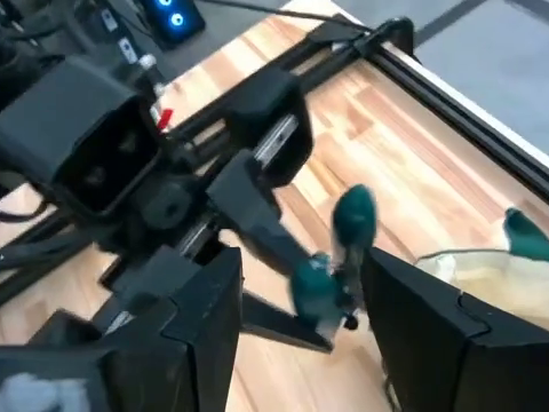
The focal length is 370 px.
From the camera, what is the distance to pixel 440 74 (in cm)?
146.9

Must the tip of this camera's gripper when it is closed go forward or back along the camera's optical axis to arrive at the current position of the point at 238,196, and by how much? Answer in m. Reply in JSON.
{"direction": "forward", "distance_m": 0.049}

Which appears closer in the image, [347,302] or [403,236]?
[347,302]

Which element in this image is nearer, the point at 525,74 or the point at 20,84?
the point at 20,84

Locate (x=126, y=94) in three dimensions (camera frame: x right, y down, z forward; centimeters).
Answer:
(-5.2, -3.9, 13.1)

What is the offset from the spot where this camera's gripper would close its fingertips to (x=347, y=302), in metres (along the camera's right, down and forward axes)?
(0.015, 0.015, 0.020)

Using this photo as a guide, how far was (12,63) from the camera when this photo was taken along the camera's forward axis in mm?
160

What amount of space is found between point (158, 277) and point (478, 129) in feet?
1.273

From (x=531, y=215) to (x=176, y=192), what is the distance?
357 millimetres

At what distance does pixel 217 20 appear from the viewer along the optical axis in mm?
1979

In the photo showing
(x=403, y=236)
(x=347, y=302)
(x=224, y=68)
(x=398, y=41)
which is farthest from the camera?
(x=224, y=68)

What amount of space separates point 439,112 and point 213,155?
0.943 ft

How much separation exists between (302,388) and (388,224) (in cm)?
18.6

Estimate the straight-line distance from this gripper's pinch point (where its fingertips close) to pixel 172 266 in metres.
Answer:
0.062

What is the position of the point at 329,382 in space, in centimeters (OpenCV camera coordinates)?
(5.2, 16.6, 34.9)

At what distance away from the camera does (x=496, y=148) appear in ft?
1.271

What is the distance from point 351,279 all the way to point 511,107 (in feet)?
4.923

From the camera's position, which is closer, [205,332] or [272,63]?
[205,332]

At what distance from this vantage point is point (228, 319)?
0.084m

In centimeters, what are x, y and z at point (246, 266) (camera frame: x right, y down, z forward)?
(-3.2, 6.8, 42.6)

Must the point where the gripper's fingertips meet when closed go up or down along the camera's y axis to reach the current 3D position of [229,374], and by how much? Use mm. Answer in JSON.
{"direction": "down", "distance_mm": 22}

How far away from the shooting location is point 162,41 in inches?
75.47

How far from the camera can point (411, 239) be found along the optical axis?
387mm

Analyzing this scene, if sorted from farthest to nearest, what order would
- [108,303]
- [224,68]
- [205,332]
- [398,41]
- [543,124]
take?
[543,124], [224,68], [398,41], [108,303], [205,332]

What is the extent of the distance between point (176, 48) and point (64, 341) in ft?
6.751

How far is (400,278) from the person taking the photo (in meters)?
0.083

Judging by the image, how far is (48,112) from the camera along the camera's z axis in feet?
0.414
